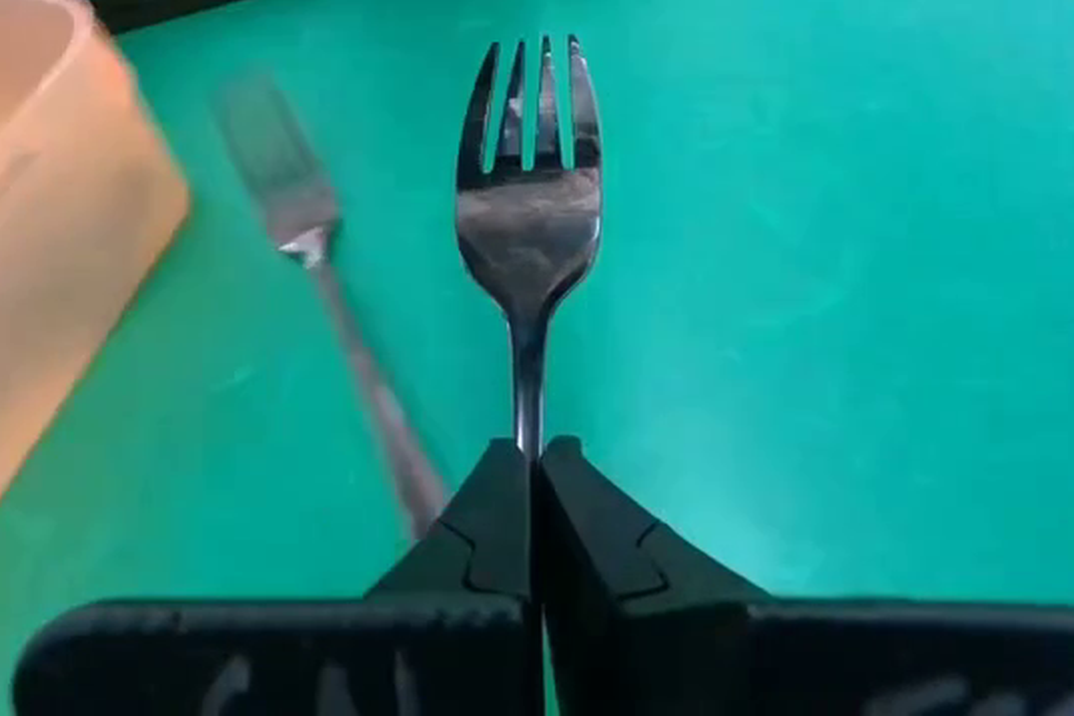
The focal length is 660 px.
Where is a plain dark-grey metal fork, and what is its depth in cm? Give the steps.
Pixel: (527, 211)
Edges: (459, 247), (596, 247)
Apparent size = 596 - 459 = 137 px
Actual size ~ 2.4 cm
Distance = focal length * actual size / apparent size = 660 * 2.4 / 137 = 11.6 cm
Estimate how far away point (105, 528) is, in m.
0.181
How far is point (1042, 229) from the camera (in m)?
0.171
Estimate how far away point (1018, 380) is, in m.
0.157
